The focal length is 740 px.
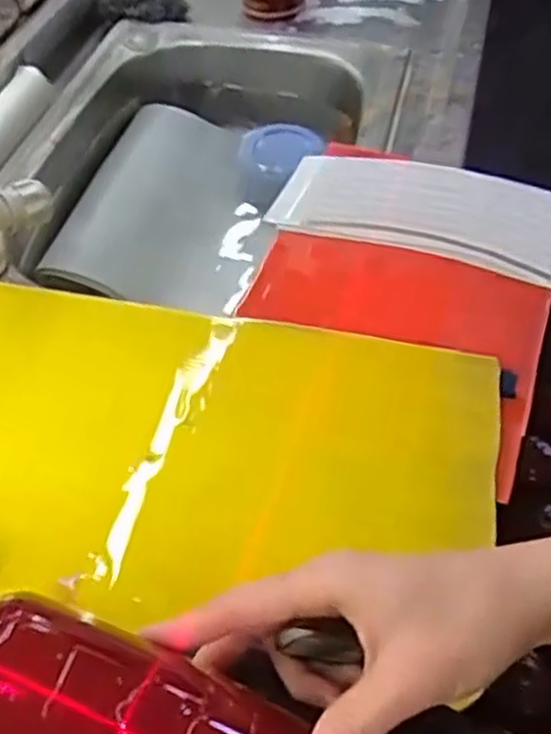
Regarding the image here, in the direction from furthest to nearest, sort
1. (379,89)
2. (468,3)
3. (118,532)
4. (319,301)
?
(468,3) → (379,89) → (319,301) → (118,532)

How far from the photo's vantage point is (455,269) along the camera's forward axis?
60.1cm

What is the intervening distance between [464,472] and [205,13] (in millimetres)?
819

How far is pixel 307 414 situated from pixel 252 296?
122 millimetres

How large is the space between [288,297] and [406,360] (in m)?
0.106

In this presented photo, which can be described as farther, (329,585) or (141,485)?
(141,485)

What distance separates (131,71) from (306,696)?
716 millimetres

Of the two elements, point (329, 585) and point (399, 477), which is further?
point (399, 477)

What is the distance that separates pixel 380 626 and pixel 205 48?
732 mm

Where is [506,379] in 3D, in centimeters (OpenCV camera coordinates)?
(15.7, 0.8, 52.8)

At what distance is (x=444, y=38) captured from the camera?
880mm

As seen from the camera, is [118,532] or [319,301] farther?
[319,301]

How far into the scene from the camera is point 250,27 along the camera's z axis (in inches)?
34.40

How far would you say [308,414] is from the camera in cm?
49.8

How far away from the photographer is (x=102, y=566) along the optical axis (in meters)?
0.438

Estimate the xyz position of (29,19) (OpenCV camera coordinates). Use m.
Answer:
(-0.297, -0.421, 0.868)

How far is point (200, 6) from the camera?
1027 mm

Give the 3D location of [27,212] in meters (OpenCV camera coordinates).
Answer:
(-0.205, -0.128, 0.596)

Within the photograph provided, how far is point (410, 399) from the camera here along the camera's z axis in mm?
514

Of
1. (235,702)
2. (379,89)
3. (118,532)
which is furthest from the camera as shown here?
(379,89)

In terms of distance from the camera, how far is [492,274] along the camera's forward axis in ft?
1.961

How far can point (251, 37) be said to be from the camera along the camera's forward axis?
86.8 centimetres

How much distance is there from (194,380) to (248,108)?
1.608 ft
